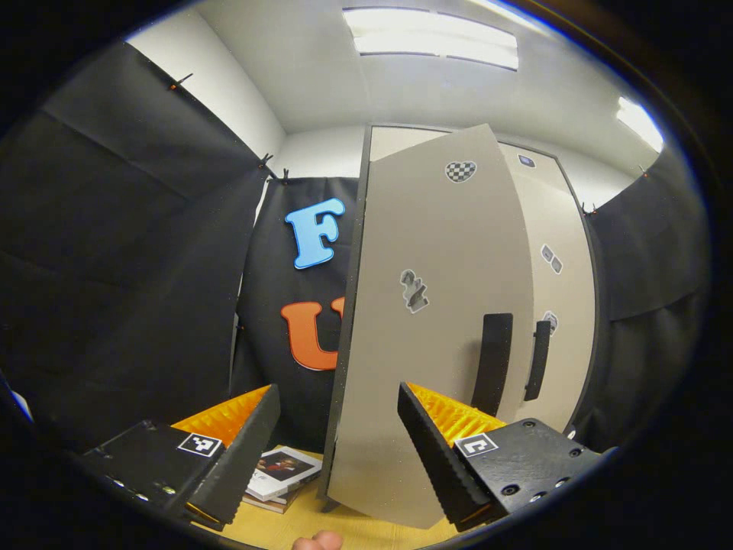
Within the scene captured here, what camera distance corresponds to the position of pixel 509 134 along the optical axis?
5.207ft

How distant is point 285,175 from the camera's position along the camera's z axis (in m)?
1.01

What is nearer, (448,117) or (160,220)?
(160,220)

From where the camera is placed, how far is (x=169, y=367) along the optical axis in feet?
1.56

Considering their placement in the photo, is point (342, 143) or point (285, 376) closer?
point (285, 376)

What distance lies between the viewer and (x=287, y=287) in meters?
0.84

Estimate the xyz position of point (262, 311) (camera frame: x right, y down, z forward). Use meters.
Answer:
(-0.370, 0.148, 0.806)

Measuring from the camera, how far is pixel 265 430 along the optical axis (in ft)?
0.33

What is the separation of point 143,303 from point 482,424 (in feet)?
2.34

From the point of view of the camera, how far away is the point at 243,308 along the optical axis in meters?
0.81

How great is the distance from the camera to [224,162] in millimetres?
680

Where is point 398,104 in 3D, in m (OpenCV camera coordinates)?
(0.306, -1.536, 1.482)

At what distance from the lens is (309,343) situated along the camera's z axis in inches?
30.74

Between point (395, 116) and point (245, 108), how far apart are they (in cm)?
117.6

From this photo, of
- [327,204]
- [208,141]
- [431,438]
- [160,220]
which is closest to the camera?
[431,438]

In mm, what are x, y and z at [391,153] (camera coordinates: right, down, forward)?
(58, -285, 450)

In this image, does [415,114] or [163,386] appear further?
[415,114]

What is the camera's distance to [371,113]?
5.240 feet

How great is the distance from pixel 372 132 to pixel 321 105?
5.122 feet

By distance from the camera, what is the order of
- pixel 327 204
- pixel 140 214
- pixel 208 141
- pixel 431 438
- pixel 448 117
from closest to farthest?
1. pixel 431 438
2. pixel 140 214
3. pixel 208 141
4. pixel 327 204
5. pixel 448 117

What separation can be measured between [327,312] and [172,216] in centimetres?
61.0

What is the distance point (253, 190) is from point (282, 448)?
3.405 feet

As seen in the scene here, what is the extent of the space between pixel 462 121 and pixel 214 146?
1.95m
